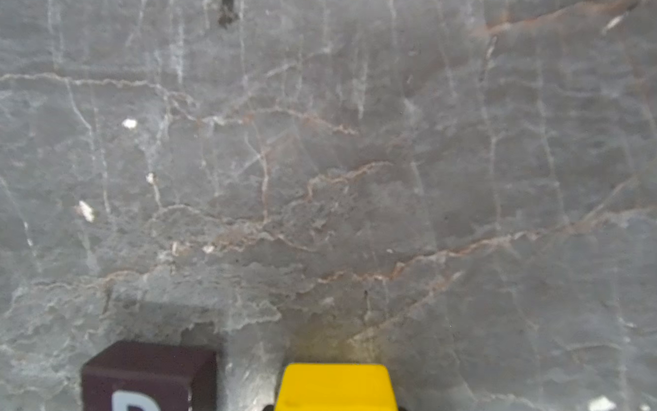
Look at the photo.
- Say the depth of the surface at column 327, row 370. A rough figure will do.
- 3 in or so.
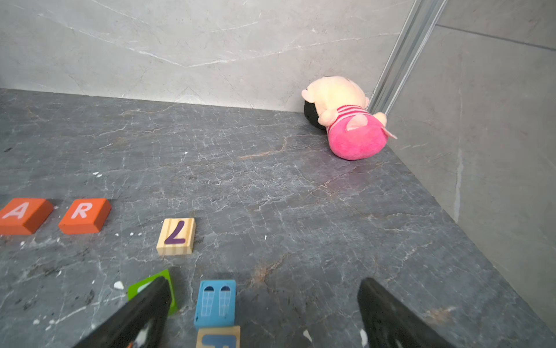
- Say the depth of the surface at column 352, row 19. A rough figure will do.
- 15 in or so.
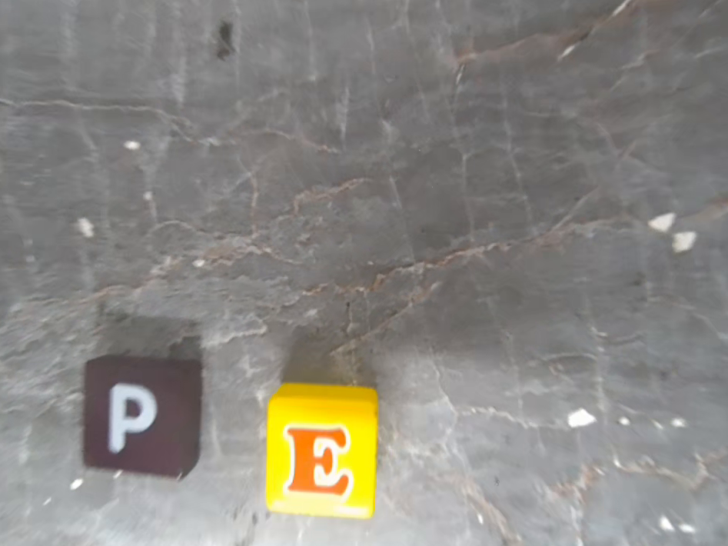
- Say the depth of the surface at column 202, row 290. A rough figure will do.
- 6 in or so.
